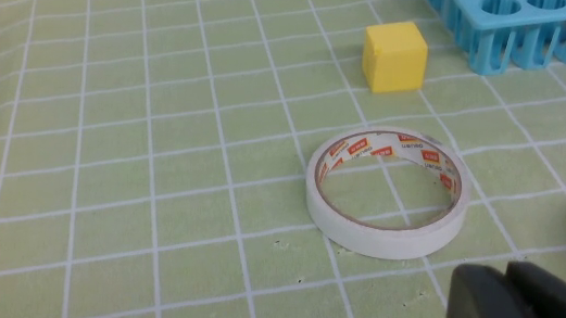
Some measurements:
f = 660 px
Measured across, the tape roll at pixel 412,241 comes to 0.092 meters.
